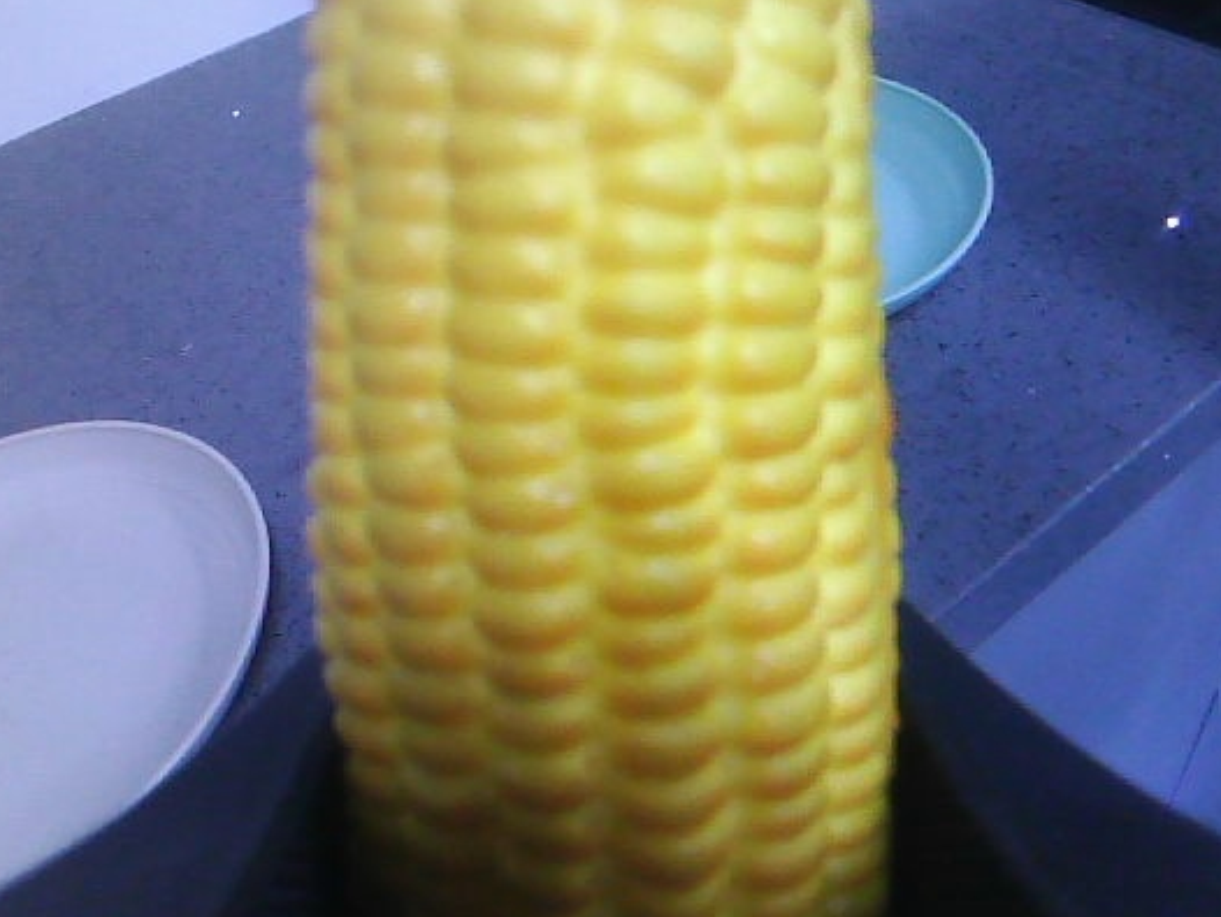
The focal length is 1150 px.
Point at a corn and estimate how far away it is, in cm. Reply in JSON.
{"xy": [607, 523], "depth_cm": 7.6}
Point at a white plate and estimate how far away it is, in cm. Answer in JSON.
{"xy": [87, 562], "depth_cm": 44.4}
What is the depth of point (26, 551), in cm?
45.3
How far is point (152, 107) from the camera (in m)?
0.722
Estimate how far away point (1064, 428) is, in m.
0.444
